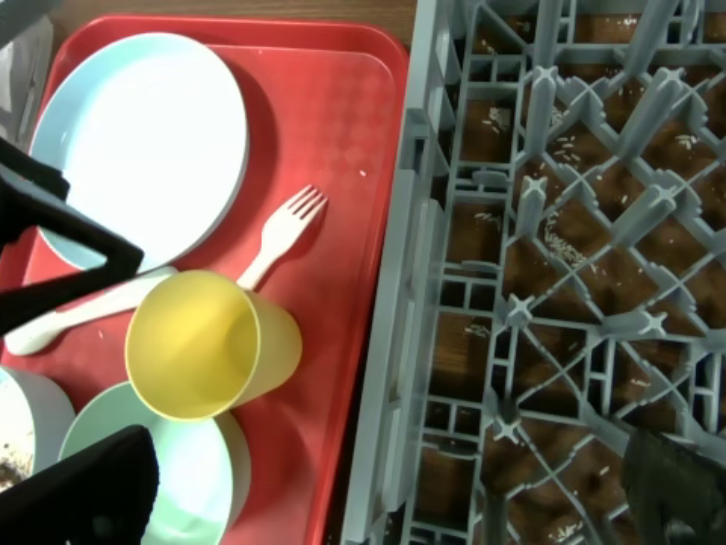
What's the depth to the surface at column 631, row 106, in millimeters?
Around 281 mm.

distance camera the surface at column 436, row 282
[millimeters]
Around 280 mm.

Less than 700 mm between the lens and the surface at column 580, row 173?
Yes.

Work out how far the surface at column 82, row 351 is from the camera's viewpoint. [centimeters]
Around 37.0 cm.

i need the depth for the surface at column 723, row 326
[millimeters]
Around 252 mm.

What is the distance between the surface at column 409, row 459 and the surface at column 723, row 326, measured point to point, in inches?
Around 7.2 in.

